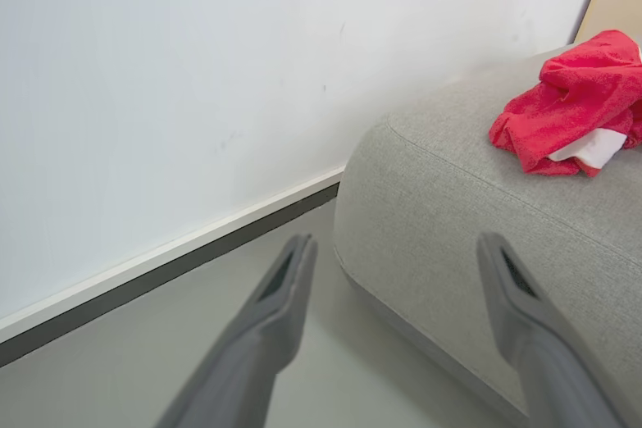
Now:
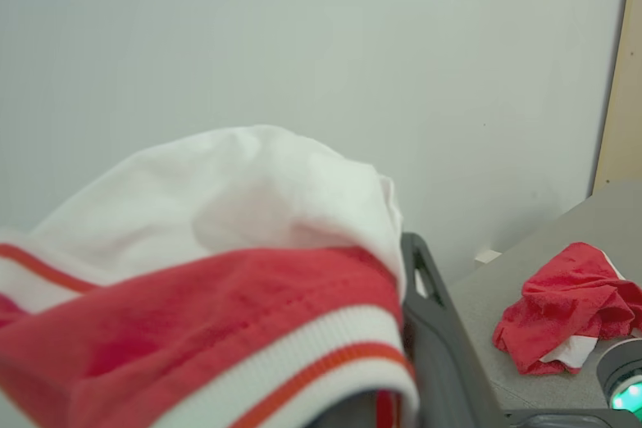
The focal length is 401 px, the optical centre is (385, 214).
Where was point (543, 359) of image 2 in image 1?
[555, 156]
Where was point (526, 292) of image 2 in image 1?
[549, 70]
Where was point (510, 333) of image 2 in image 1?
[517, 123]
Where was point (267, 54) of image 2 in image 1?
out of view
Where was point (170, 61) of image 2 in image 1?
out of view
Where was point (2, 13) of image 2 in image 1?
out of view
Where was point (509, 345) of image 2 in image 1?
[515, 137]
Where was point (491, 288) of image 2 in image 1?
[483, 90]
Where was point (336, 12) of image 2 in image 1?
out of view
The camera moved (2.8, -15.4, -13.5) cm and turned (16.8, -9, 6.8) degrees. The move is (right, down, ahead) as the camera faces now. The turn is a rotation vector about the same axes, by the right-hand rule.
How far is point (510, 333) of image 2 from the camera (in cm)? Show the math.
Match in image 1: (517, 123)
Lens distortion: small
With the camera's turn undone = (517, 123) rotated by (-16.8, 9, -6.8) degrees = (581, 221)
Shift in y = 221 − 333 = -112 px
Pixels from centre = 221 − 214 = 7 px
Depth = (focal length × move down − pixels from centre × move ahead) / shift = (401 × (-15.4) − 7 × (-13.5)) / (-112) = (-6175.4 − (-94.5)) / (-112) = -6080.9 / (-112) = 54.3 cm
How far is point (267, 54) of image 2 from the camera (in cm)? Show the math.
Match in image 1: out of view, so can't triangulate
Depth ≈ 58.4 cm
